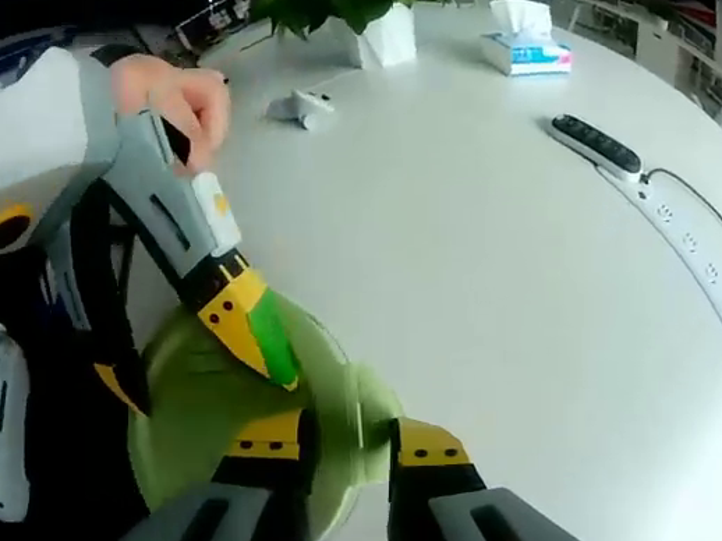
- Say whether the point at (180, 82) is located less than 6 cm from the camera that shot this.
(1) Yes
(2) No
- (2)
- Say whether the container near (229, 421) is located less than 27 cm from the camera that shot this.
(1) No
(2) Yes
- (2)
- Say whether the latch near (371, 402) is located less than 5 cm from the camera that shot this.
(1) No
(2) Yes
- (1)
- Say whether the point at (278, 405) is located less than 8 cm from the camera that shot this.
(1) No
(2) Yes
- (1)
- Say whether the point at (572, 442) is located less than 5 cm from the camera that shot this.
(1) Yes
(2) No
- (2)
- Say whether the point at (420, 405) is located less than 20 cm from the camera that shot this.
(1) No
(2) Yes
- (2)
